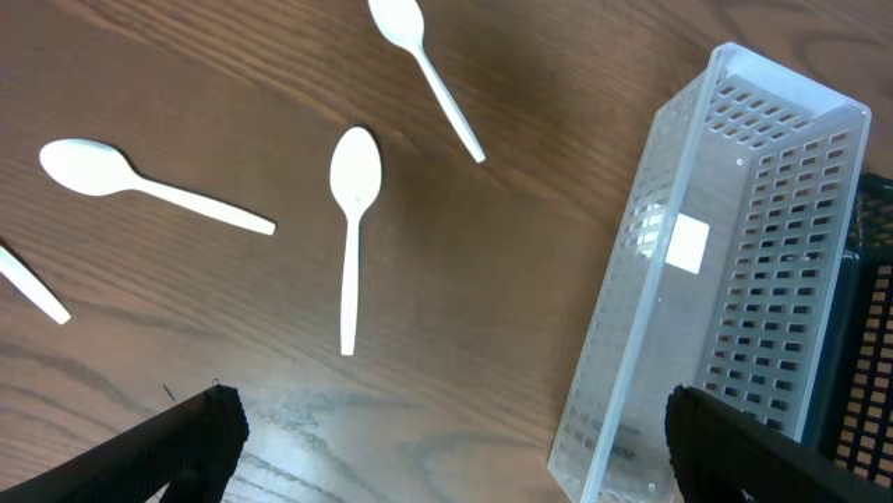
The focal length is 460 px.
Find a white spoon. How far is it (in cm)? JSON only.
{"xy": [355, 179], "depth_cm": 34.4}
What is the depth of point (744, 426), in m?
0.073
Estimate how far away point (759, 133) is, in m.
0.377
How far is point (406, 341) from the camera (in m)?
0.343
